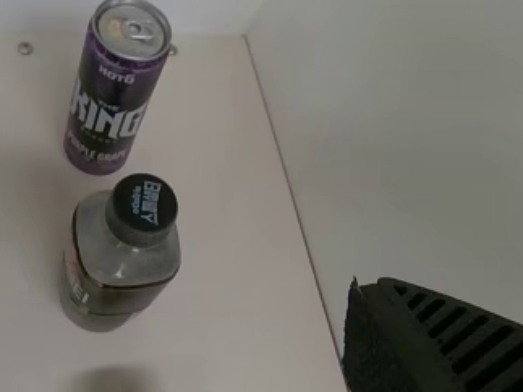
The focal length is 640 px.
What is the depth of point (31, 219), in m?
0.516
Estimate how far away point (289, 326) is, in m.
0.542
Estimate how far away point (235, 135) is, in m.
0.604
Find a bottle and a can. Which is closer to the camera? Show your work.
Bottle: at (125, 245), depth ≈ 37.4 cm
Can: at (128, 33), depth ≈ 42.2 cm
Comparison: 37.4 < 42.2
Closer: bottle
